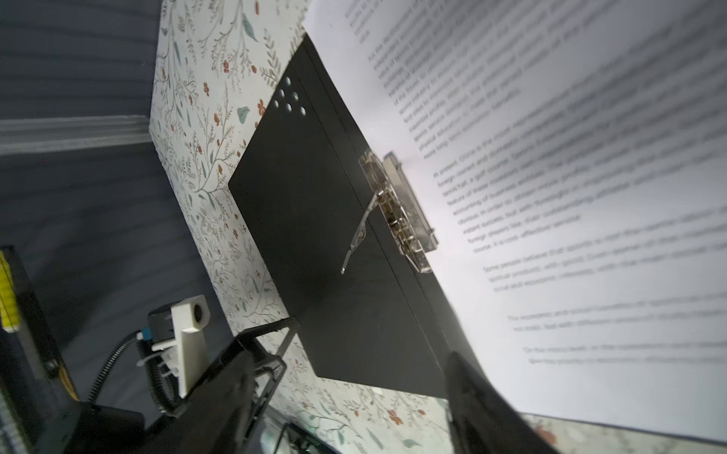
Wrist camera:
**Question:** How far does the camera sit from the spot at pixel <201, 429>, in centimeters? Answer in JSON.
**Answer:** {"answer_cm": 6.0}

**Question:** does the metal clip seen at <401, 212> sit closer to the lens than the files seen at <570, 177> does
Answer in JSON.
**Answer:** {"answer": false}

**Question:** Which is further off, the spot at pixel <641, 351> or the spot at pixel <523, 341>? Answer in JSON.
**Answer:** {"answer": "spot at pixel <523, 341>"}

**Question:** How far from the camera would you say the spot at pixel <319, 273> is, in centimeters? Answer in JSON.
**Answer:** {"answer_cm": 29.6}

